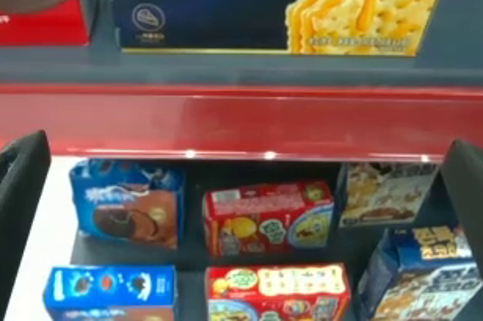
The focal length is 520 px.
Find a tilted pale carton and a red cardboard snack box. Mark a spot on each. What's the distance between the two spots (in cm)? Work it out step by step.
Tilted pale carton: pixel (389, 193), depth ~ 57.2 cm
Red cardboard snack box: pixel (268, 216), depth ~ 55.0 cm
Gap in the image plane ~ 13.9 cm
Depth gap = 57.2 - 55.0 = 2.2 cm
Total distance = sqrt(gap in the image plane**2 + depth gap**2) = sqrt(13.9**2 + 2.2**2) = 14.1 cm
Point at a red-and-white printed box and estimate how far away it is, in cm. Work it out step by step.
Pixel: (276, 299)
Edges: (208, 300), (350, 296)
Span in pixels = sqrt((350 - 208)**2 + (300 - 296)**2) = 142 px
Real span ~ 13.7 cm
Distance = focal length * real span / span in pixels = 520 * 13.7 / 142 = 50.2 cm
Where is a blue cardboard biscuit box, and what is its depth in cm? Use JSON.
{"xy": [124, 201], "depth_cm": 56.4}
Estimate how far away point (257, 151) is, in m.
0.261
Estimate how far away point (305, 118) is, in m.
0.250
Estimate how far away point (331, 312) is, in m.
0.512
